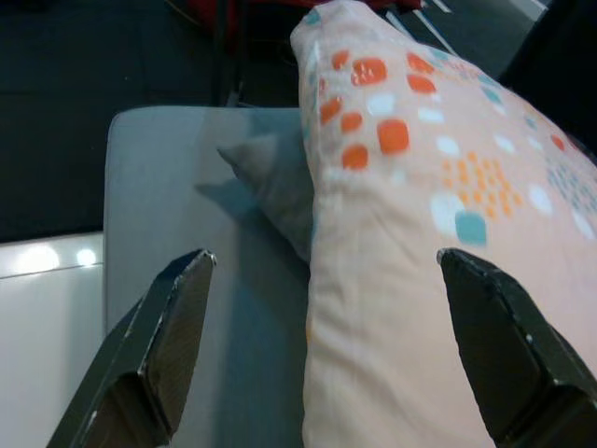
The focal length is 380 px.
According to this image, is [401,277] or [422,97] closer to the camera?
[401,277]

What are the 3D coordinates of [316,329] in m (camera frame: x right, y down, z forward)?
(0.009, 0.067, 0.234)

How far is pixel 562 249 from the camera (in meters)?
0.25

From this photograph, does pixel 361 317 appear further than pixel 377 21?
No

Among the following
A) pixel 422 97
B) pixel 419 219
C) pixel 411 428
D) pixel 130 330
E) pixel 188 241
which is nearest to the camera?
pixel 130 330

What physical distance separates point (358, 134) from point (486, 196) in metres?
0.10

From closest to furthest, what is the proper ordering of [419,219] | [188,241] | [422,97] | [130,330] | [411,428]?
[130,330] → [411,428] → [419,219] → [422,97] → [188,241]

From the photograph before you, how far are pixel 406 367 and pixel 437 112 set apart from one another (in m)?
0.21

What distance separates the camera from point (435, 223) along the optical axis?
0.23 metres

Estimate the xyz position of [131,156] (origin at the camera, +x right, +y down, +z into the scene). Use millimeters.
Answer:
(-242, -91, 534)

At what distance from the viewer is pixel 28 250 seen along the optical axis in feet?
2.58

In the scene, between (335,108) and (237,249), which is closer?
(335,108)

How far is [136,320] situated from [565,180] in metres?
0.35

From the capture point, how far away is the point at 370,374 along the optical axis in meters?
0.19

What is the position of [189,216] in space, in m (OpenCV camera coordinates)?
(-0.140, -0.006, 0.472)

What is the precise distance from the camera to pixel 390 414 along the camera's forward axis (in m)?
0.18

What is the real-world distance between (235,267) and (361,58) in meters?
0.26

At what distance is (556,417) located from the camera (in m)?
0.07

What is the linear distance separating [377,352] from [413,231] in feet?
0.25

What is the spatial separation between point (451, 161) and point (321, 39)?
0.881 ft

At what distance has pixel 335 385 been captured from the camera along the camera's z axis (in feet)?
0.67

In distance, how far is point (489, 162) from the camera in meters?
0.28

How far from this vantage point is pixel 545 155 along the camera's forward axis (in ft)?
1.07
